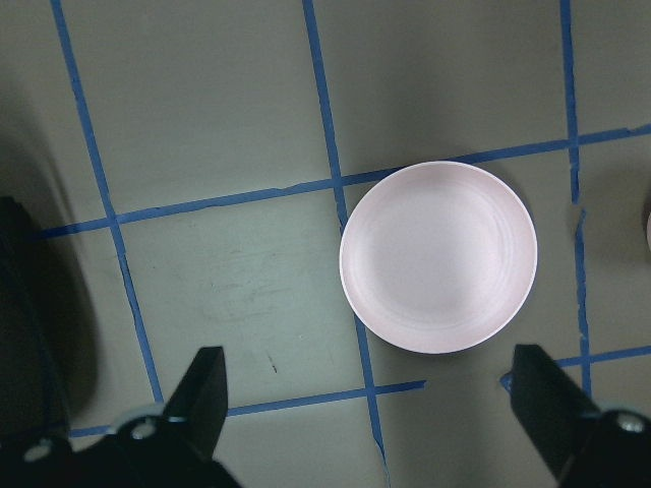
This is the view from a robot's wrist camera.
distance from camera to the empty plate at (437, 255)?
19.6 inches
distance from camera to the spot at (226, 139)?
18.9 inches
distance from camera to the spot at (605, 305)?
20.1 inches
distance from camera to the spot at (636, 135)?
18.6 inches
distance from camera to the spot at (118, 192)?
19.3 inches
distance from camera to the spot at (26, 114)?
18.7 inches
